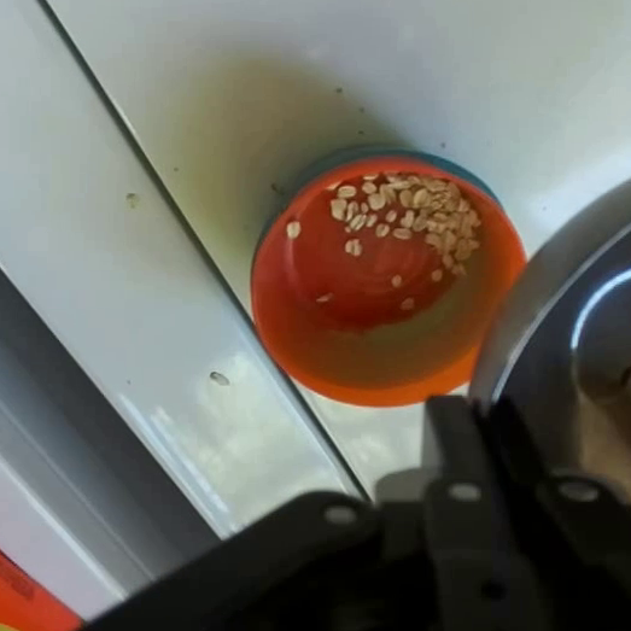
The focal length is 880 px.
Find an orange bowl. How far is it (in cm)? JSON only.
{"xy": [375, 349], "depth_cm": 43.5}
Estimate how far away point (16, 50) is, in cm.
37.1
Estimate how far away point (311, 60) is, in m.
0.388
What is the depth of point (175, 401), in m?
0.466
